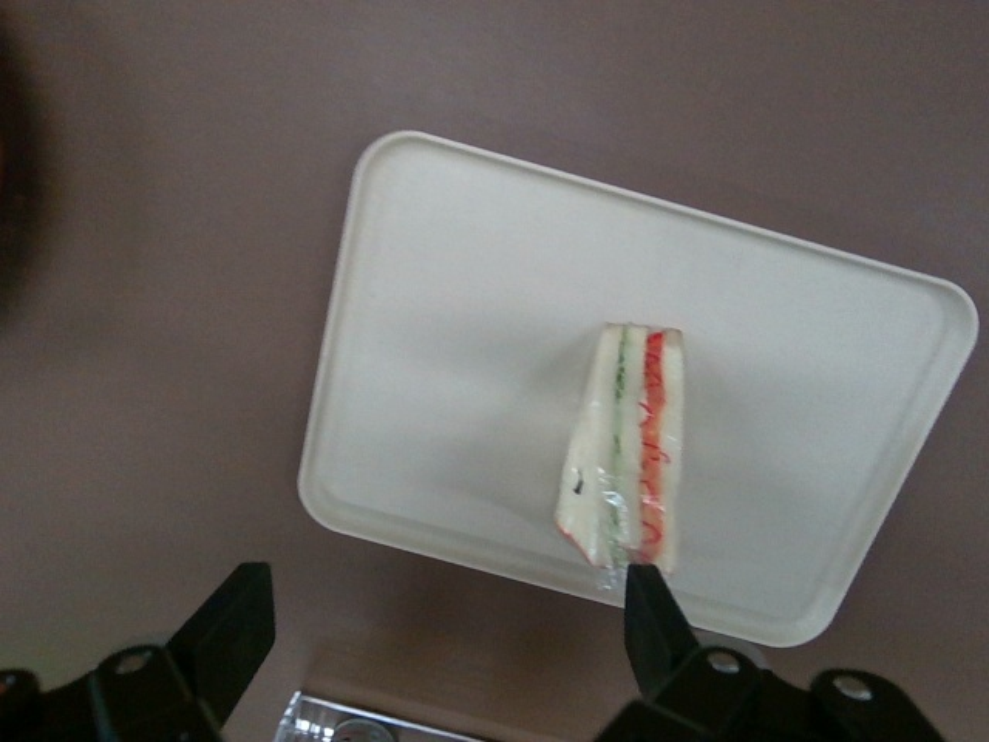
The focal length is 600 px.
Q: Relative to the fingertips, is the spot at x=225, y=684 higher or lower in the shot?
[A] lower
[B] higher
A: [A]
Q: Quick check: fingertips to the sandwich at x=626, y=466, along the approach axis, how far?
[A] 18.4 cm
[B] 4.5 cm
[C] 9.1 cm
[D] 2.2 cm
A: [A]
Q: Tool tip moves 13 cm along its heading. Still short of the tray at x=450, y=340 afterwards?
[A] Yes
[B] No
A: [A]
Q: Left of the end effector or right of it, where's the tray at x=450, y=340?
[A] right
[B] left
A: [B]
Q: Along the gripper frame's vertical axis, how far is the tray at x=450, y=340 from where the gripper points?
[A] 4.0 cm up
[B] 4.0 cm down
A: [A]
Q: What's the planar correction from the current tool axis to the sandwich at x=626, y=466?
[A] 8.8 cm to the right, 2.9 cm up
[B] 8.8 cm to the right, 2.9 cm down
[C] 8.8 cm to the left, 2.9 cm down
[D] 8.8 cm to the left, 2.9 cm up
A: [B]
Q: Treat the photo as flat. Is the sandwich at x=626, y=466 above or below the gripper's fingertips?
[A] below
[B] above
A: [B]
